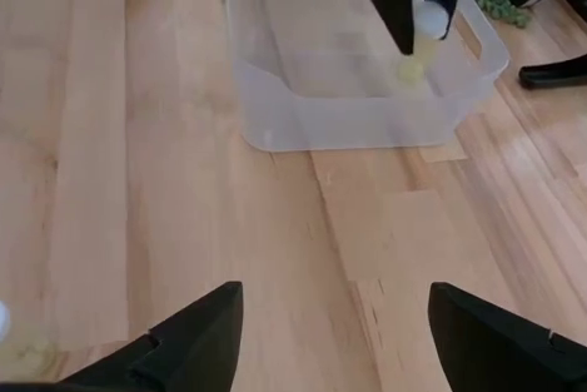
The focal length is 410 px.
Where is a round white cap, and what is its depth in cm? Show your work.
Position in the image: (432, 18)
Edges: (414, 19), (448, 19)
Size in the image = 448 − 414 = 34 px
Real size ≈ 2.2 cm
Depth = focal length × real size / size in the image = 410 × 2.2 / 34 = 26.5 cm
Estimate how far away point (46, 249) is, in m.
0.26
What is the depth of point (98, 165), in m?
0.29
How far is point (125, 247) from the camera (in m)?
0.26
